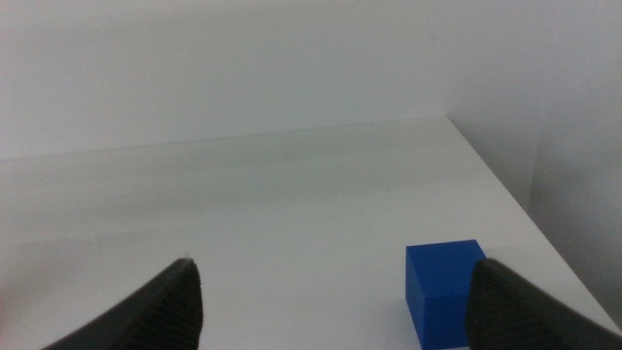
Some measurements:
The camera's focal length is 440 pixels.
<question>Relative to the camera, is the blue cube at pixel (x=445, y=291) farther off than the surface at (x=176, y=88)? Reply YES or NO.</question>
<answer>NO</answer>
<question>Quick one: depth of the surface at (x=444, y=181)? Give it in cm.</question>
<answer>I'd estimate 48.3cm.</answer>
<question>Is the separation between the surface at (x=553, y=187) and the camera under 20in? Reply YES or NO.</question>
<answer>NO</answer>
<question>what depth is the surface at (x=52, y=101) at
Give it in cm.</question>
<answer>I'd estimate 61.0cm.</answer>
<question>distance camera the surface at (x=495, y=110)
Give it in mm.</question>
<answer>Approximately 631mm.</answer>
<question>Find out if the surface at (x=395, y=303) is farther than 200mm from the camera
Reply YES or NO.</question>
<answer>YES</answer>
